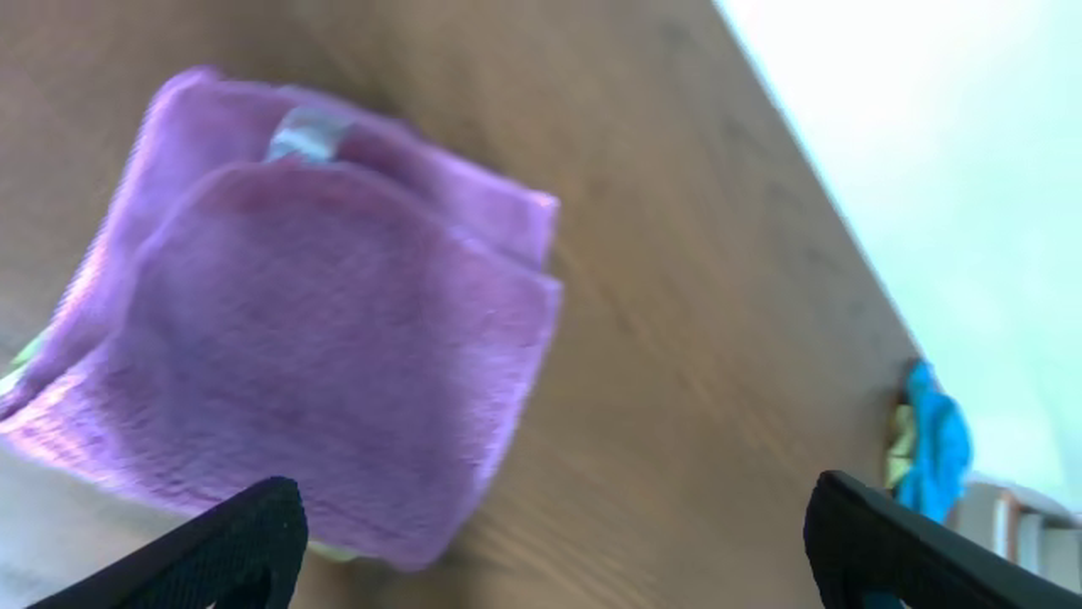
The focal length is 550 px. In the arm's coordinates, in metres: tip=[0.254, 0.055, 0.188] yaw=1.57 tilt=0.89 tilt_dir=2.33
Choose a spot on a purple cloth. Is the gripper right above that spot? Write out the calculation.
Purple cloth: pixel (322, 373)
Spot straight below the gripper: (285, 426)
Error right in the image ≈ 0.012 m
Error up in the image ≈ 0.020 m
Image right, in the arm's axes = (cos(yaw), sin(yaw)) = (cos(1.57), sin(1.57)) = (0.001, 1.000)
Image up, in the arm's axes = (-sin(yaw), cos(yaw)) = (-1.000, 0.001)
Move = error right × image right + error up × image up = 0.012 × (0.001, 1.000) + 0.020 × (-1.000, 0.001) = (-0.020, 0.012) m
Goal = tip + move = (0.254, 0.055) + (-0.020, 0.012) = (0.234, 0.067) m
Length of the move = √((-0.020)² + 0.012²) = 0.023 m
Lined up (within 0.02 m)? 0.023 ≥ 0.02, so no
